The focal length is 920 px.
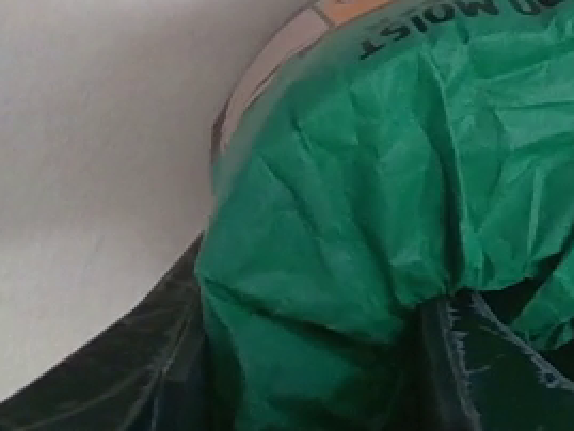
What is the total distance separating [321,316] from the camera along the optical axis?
4.10 inches

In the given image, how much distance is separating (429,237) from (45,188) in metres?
0.125

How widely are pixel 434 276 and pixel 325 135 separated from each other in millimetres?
20

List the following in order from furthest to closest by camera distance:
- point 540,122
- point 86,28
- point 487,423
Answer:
point 86,28 → point 540,122 → point 487,423

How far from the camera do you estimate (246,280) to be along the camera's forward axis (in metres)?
0.105

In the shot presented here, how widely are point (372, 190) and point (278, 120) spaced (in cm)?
1.3

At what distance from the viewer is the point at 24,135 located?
0.205 meters

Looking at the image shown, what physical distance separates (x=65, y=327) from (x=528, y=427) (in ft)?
0.518

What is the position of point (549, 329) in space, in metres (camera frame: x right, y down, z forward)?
(0.031, 0.013, 0.108)

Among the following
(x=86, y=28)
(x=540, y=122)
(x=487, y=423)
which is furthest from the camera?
(x=86, y=28)

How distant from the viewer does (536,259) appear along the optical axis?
0.345ft

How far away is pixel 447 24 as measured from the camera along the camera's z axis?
10.3 cm

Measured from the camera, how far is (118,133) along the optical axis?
20.9 cm

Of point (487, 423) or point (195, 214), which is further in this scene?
point (195, 214)

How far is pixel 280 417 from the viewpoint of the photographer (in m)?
0.105

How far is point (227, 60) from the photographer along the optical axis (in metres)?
0.210

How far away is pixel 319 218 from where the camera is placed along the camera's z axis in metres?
0.103

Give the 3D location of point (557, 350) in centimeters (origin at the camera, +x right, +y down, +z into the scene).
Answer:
(3.3, 1.6, 11.0)

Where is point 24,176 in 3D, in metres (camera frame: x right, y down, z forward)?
(-0.056, -0.009, 0.207)

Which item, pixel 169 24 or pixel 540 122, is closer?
pixel 540 122

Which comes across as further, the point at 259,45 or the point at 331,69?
the point at 259,45

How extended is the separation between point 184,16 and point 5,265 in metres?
0.067
